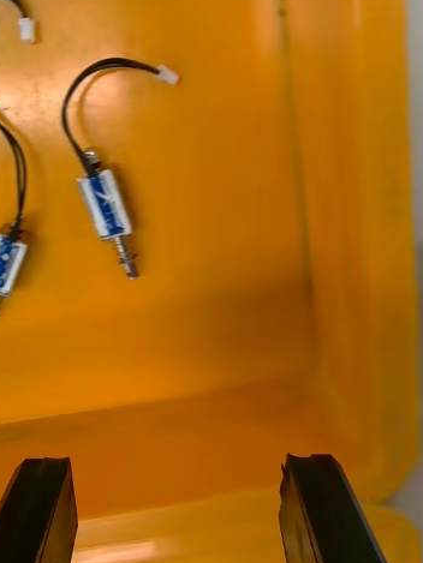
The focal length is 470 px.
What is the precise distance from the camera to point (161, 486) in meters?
0.203

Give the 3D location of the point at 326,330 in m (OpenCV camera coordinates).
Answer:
(0.054, 0.023, 0.231)

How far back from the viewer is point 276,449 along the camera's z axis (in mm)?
213

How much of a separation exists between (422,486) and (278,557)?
9.6 centimetres

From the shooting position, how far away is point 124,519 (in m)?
0.195

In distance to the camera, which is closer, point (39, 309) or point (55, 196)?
point (55, 196)

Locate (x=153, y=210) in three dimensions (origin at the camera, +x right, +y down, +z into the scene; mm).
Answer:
(-27, -32, 213)

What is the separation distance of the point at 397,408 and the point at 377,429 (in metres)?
0.011

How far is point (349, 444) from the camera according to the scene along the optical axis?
208 mm

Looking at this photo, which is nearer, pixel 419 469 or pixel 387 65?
pixel 387 65

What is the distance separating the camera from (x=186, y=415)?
0.240 meters

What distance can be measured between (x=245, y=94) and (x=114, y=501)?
0.590 feet

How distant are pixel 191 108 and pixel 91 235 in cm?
7.3

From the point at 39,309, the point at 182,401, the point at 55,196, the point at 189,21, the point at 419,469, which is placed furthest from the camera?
the point at 419,469

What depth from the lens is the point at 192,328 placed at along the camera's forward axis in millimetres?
237

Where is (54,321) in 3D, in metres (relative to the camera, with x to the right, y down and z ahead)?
(-0.077, 0.019, 0.230)

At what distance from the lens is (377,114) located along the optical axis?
14.4 cm

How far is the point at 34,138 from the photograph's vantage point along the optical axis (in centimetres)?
19.7

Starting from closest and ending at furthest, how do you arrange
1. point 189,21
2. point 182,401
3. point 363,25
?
point 363,25 < point 189,21 < point 182,401

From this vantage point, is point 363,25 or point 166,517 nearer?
point 363,25

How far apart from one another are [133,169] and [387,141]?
10.7cm

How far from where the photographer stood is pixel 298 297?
9.24 inches

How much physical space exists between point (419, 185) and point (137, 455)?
7.09 inches
